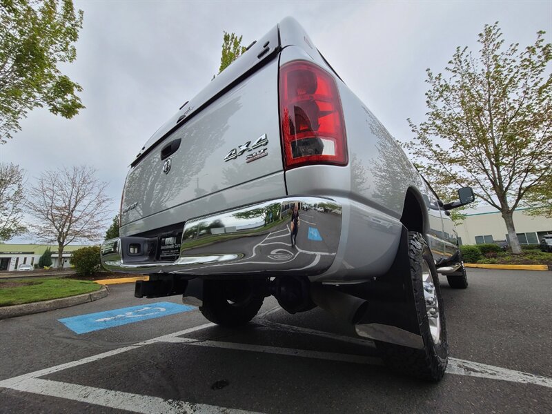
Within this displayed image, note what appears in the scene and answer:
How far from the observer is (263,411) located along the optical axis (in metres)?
1.35

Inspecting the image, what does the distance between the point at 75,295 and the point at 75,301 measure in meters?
0.18

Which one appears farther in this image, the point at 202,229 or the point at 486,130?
the point at 486,130

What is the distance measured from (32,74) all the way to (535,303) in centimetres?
1057

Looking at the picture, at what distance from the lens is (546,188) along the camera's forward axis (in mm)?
11930

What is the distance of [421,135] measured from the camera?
13.5 metres

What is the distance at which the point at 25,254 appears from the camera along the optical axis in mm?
47844

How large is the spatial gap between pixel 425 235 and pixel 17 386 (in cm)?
335

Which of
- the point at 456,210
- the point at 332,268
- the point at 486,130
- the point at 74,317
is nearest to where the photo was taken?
the point at 332,268

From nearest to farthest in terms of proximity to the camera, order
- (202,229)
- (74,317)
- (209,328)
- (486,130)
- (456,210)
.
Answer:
(202,229) → (209,328) → (74,317) → (486,130) → (456,210)

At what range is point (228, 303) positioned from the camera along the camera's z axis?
286 centimetres

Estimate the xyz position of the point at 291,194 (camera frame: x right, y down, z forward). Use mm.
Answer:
(66, -51, 1098)

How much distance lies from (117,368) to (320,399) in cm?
154

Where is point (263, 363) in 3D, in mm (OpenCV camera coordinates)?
(-92, 1186, 1971)

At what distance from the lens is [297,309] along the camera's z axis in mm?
1691

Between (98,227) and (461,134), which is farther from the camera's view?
(98,227)

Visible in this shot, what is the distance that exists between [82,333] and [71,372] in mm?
1264

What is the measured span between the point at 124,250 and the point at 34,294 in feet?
15.6

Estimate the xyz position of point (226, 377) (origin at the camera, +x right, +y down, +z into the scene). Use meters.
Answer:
(-0.33, 1.15, 1.75)

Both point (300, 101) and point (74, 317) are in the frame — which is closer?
point (300, 101)

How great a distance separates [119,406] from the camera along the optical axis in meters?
1.42

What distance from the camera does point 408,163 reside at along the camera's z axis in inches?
91.0

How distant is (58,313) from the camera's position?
408 cm
